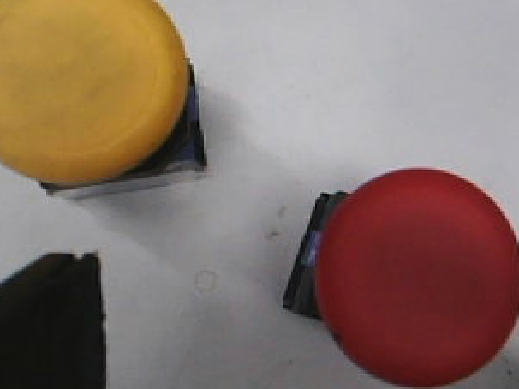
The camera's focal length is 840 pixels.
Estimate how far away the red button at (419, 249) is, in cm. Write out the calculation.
Real span ≈ 3.8 cm
Edge pixels: (419, 170), (419, 386)
Span in the image = 386 - 170 = 216 px
Distance from the camera = focal length × real span / span in the image = 840 × 3.8 / 216 = 14.8 cm
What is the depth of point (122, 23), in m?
0.150
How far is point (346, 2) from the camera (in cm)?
23.6
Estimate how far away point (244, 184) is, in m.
0.222
